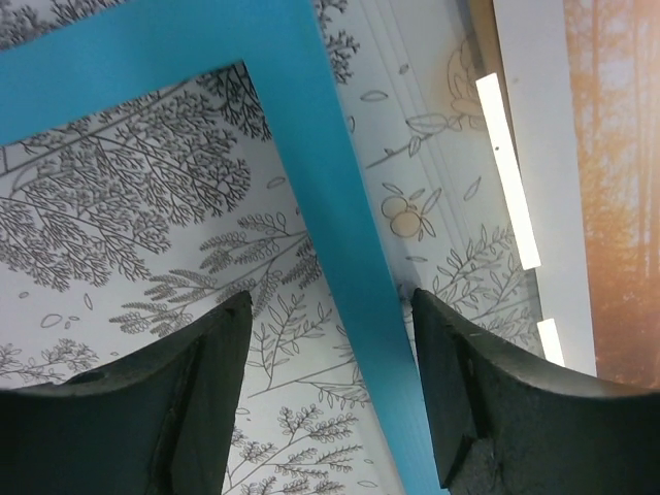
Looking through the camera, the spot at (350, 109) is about 12.2cm away.
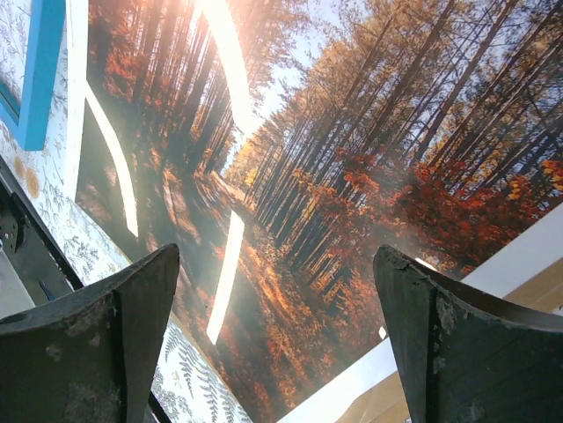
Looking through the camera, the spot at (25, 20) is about 37.5cm away.
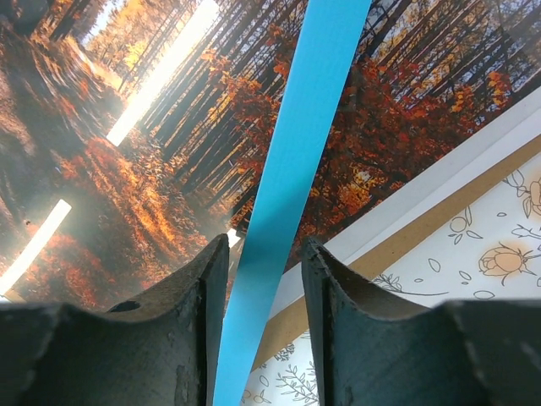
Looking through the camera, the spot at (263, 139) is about 14.7cm away.
